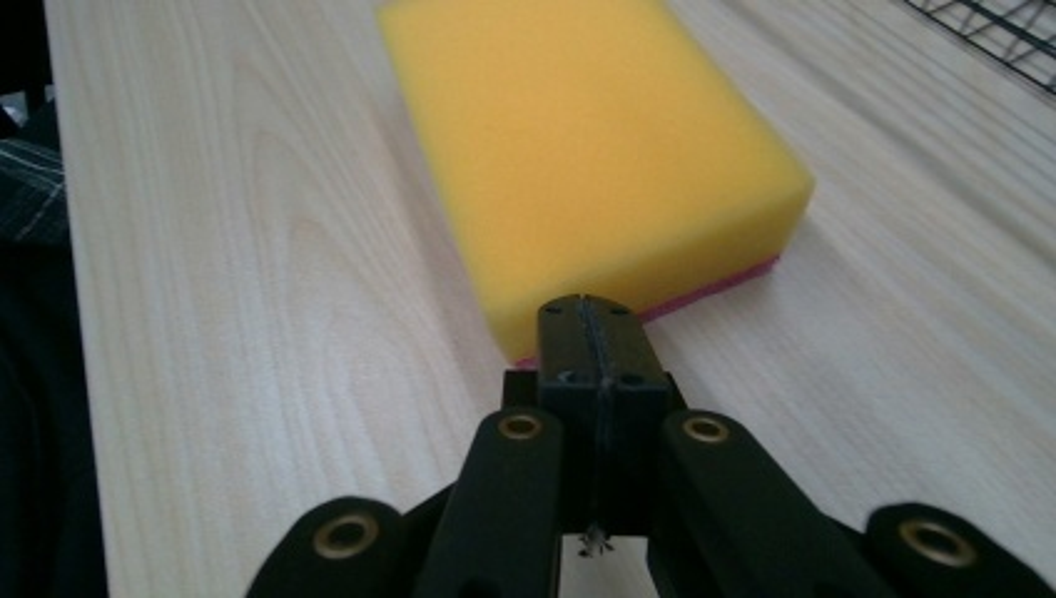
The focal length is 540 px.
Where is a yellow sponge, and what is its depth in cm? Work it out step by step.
Pixel: (626, 185)
Edge pixels: (438, 187), (727, 84)
Size in the image = sqrt((727 - 438)**2 + (187 - 84)**2) = 307 px
Real size ~ 6.7 cm
Depth = focal length * real size / size in the image = 540 * 6.7 / 307 = 11.8 cm
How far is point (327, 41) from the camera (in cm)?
19.6
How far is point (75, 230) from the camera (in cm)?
17.7
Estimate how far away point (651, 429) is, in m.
0.074
